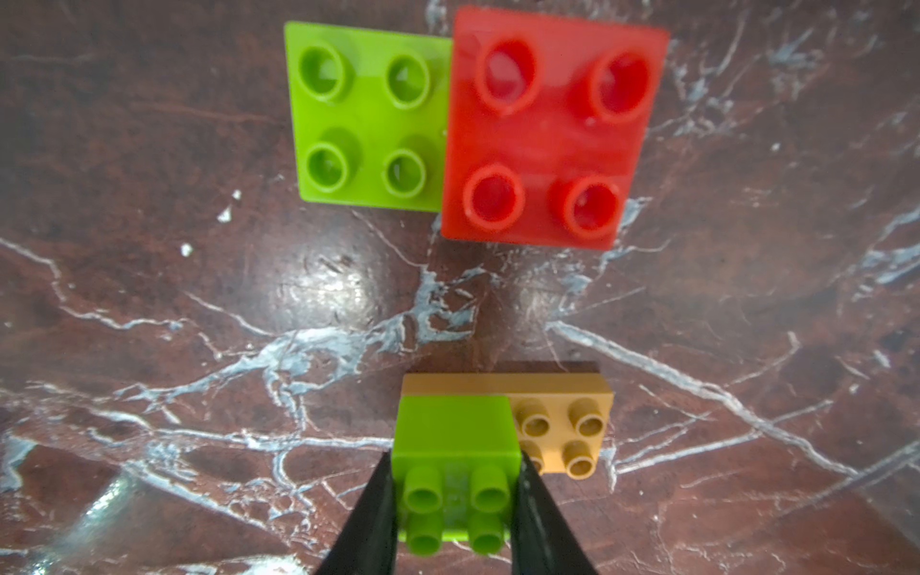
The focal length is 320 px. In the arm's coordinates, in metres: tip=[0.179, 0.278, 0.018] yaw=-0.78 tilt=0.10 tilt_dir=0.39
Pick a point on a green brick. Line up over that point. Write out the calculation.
Green brick: pixel (456, 432)
Where the gripper would land: (454, 466)
Offset right in the picture ≈ 0.000 m
Offset up in the picture ≈ 0.017 m
Picture right, in the arm's axes = (cos(yaw), sin(yaw)) = (cos(-0.78), sin(-0.78)) = (0.711, -0.703)
Picture up, in the arm's axes = (-sin(yaw), cos(yaw)) = (0.703, 0.711)
Move = offset right × picture right + offset up × picture up = 0.000 × (0.711, -0.703) + 0.017 × (0.703, 0.711) = (0.012, 0.012) m
New position = tip + move = (0.179, 0.278) + (0.012, 0.012) = (0.191, 0.290) m
Distance to move = √(0.012² + 0.012²) = 0.017 m
Lined up before the move (within 0.02 m)? 0.017 < 0.02, so yes
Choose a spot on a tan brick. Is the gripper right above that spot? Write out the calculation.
Tan brick: pixel (561, 422)
Where the gripper would land: (454, 466)
Offset right in the picture ≈ 0.033 m
Offset up in the picture ≈ 0.008 m
Picture right, in the arm's axes = (cos(yaw), sin(yaw)) = (cos(-0.78), sin(-0.78)) = (0.711, -0.703)
Picture up, in the arm's axes = (-sin(yaw), cos(yaw)) = (0.703, 0.711)
Move = offset right × picture right + offset up × picture up = 0.033 × (0.711, -0.703) + 0.008 × (0.703, 0.711) = (0.029, -0.018) m
New position = tip + move = (0.179, 0.278) + (0.029, -0.018) = (0.208, 0.260) m
Distance to move = √(0.029² + (-0.018)²) = 0.034 m
Lined up (within 0.02 m)? 0.034 ≥ 0.02, so no
